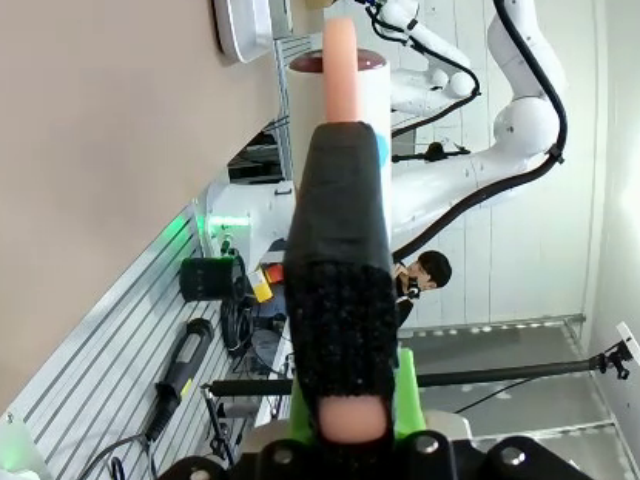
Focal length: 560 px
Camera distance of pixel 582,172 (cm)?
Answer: 397.5 cm
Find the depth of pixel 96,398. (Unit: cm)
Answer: 64.6 cm
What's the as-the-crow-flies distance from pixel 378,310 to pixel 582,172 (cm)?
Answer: 440.7 cm
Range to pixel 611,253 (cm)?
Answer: 379.3 cm
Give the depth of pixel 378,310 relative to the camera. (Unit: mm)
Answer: 97 mm
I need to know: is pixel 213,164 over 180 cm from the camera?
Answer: nope
